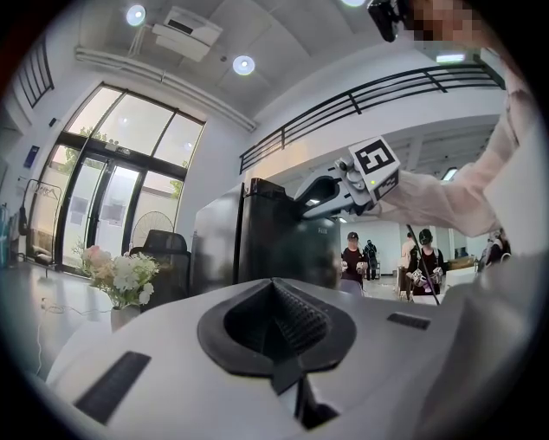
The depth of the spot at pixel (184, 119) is 2.71 metres.
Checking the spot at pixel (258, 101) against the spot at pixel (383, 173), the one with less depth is the spot at pixel (383, 173).
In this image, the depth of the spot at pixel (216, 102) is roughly 2.81 metres.
